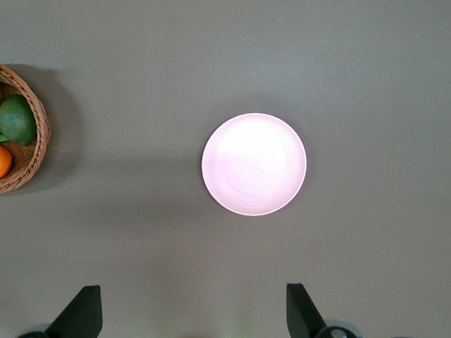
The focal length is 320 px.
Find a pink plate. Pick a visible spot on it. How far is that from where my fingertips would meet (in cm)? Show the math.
Where the fingertips would meet: at (194, 289), depth ~ 16.4 cm
Pink plate: at (253, 158), depth ~ 61.1 cm
Forward = object depth - fingertip depth = 61.1 - 16.4 = 44.7 cm
Right of the fingertips ~ 8.6 cm
Down from the fingertips ~ -9.3 cm
Total distance = sqrt(forward**2 + right**2 + down**2) = sqrt(44.7**2 + 8.6**2 + (-9.3)**2) = 46.5 cm
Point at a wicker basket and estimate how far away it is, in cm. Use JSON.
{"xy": [28, 158], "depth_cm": 61.1}
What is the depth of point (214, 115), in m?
0.604
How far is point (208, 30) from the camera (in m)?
0.572
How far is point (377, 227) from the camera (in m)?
0.640
